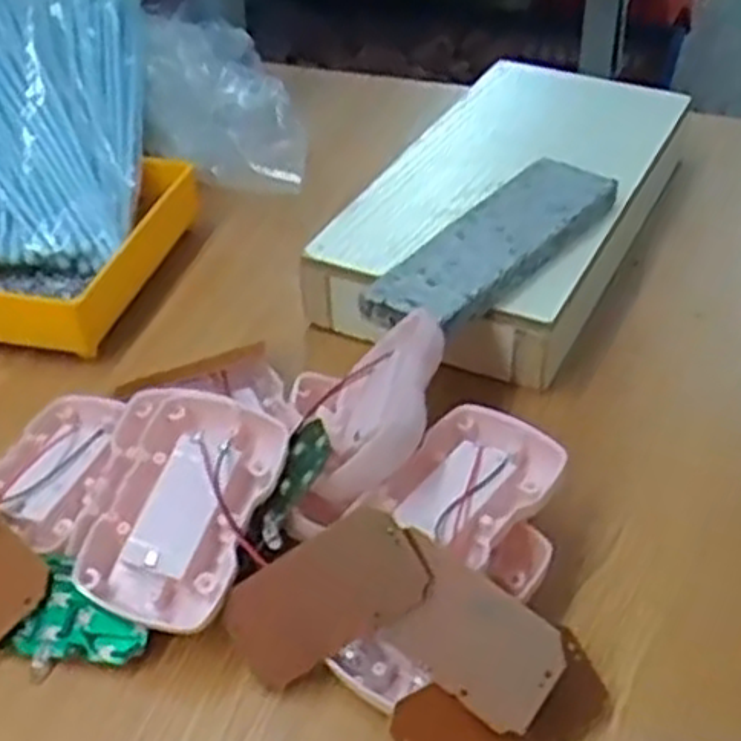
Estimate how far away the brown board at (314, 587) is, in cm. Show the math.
Edge pixels: (237, 651), (410, 543)
Actual size ~ 7.1 cm
Size in pixels = sqrt((410 - 237)**2 + (651 - 543)**2) = 204 px
Focal length ~ 990 px
Depth = focal length * actual size / size in pixels = 990 * 7.1 / 204 = 34.5 cm
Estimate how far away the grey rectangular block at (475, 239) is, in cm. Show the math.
Edge pixels: (389, 327), (593, 173)
Actual size ~ 12.4 cm
Size in pixels = sqrt((593 - 389)**2 + (327 - 173)**2) = 256 px
Depth = focal length * actual size / size in pixels = 990 * 12.4 / 256 = 48.0 cm
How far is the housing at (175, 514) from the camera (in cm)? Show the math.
Edge pixels: (225, 396), (129, 620)
Actual size ~ 9.2 cm
Size in pixels = sqrt((225 - 129)**2 + (620 - 396)**2) = 244 px
Depth = focal length * actual size / size in pixels = 990 * 9.2 / 244 = 37.3 cm
